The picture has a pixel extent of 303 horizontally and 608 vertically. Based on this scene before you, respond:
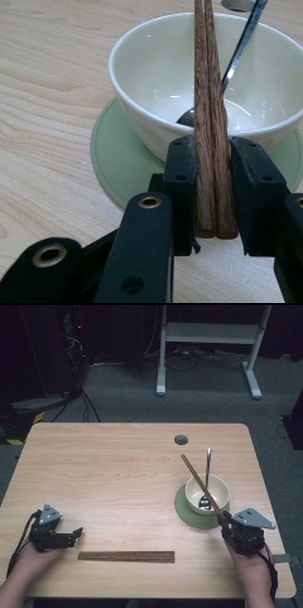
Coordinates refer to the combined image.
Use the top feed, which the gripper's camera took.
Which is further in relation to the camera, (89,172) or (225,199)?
(89,172)

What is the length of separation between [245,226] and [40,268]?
5.3 centimetres

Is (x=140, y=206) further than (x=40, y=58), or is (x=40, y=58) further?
(x=40, y=58)

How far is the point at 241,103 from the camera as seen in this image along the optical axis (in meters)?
0.21

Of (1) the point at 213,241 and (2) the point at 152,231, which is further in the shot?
(1) the point at 213,241

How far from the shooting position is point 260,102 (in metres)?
0.20

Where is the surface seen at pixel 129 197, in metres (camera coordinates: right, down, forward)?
(-0.013, 0.029, 0.177)

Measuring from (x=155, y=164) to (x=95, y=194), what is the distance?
0.04 metres

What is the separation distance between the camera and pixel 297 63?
6.37 inches

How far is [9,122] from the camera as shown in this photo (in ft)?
0.77

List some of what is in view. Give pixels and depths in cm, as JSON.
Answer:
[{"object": "bowl", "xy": [277, 70], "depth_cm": 18.0}, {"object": "spoon", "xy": [245, 38], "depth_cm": 18.3}]

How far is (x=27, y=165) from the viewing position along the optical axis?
204 mm

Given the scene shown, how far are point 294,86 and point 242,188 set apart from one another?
0.12 m

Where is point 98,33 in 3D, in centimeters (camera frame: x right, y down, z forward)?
(-5.9, -13.4, 32.1)

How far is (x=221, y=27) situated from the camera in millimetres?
195

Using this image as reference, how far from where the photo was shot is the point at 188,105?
0.22 meters

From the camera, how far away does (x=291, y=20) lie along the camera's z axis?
1.090 feet
